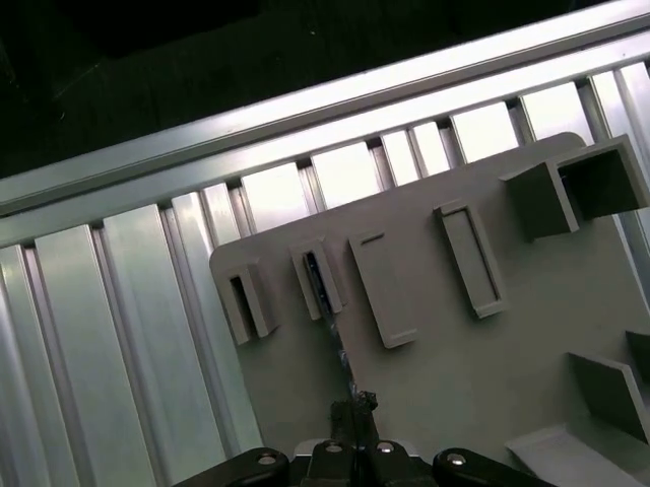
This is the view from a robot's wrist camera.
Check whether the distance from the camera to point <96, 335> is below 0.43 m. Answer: Yes.
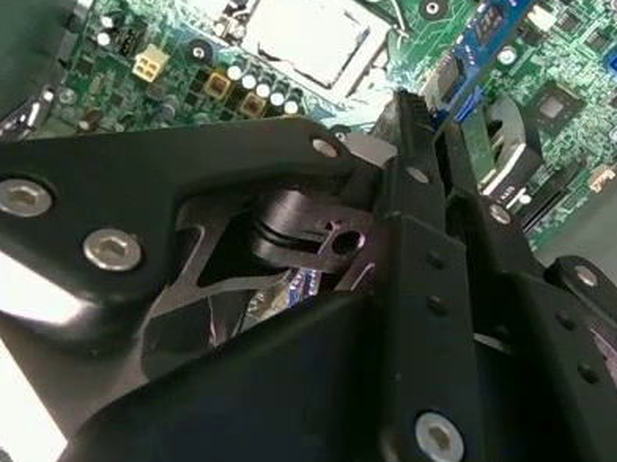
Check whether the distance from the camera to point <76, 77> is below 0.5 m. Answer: Yes.
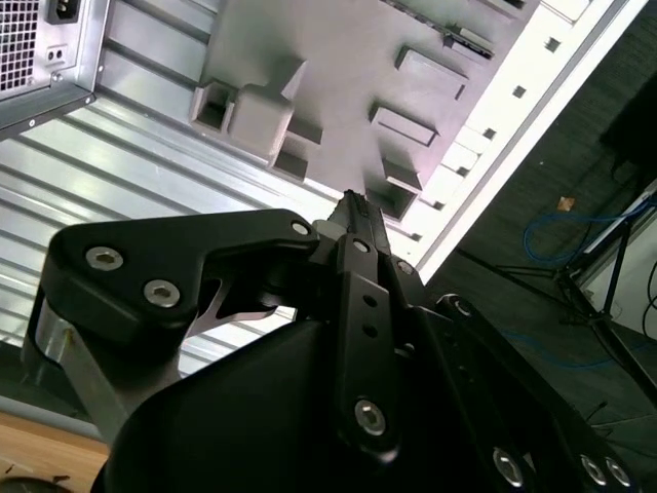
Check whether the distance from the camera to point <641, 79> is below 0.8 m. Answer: No.
